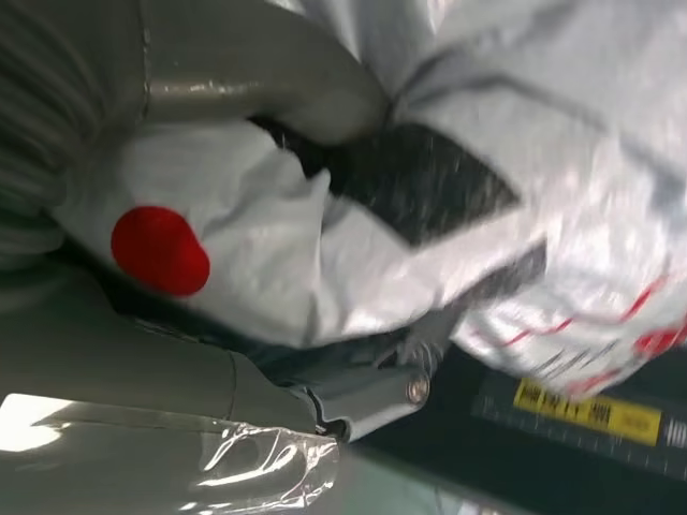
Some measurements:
(1) Depth to the surface at <572, 398>, please. Use a full sentence.
Solution: The camera is separated from the surface at <572, 398> by 263 millimeters.
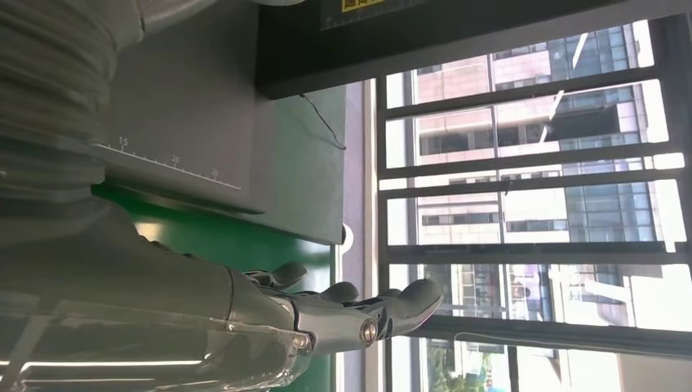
(2) Depth to the surface at <113, 126>, please. Use a full sentence.
Solution: The camera is separated from the surface at <113, 126> by 242 millimeters.
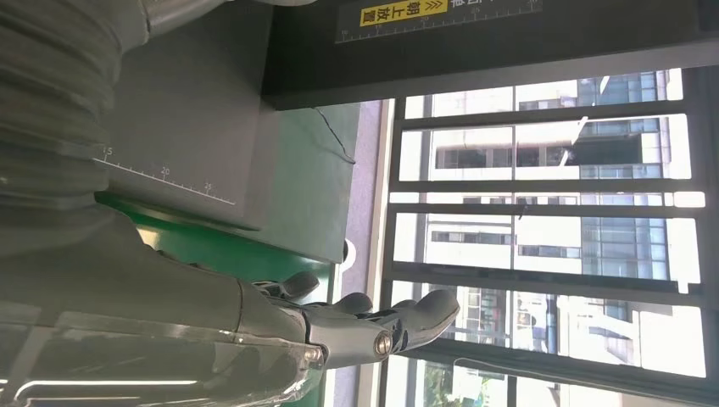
(3) Depth to the surface at <536, 333>, please. Use a full sentence.
Solution: The camera is separated from the surface at <536, 333> by 1453 millimeters.
